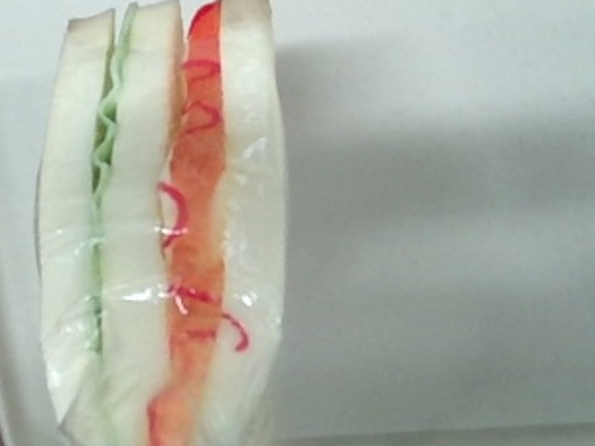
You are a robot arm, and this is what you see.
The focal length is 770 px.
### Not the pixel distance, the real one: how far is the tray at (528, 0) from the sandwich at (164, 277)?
About 7.3 inches

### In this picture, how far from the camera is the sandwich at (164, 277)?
About 5.2 inches

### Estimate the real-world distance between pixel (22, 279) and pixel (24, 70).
About 3.2 inches

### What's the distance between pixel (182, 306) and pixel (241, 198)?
About 0.9 inches

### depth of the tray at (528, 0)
About 10.3 inches

